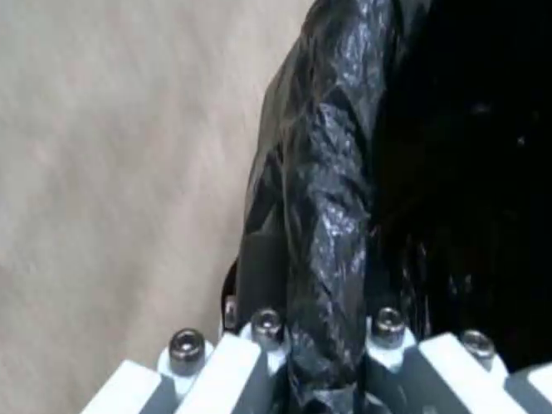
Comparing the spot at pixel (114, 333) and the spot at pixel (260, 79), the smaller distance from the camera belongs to the spot at pixel (114, 333).
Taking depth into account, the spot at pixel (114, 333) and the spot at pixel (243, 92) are 0.245 m apart.
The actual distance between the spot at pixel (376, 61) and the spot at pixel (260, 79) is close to 0.382 m.
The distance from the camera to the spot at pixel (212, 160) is 0.442 m.
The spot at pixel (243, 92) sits 0.479 m from the camera.
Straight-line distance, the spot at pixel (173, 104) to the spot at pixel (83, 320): 0.195 m.
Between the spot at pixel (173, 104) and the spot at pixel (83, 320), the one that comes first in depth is the spot at pixel (83, 320).
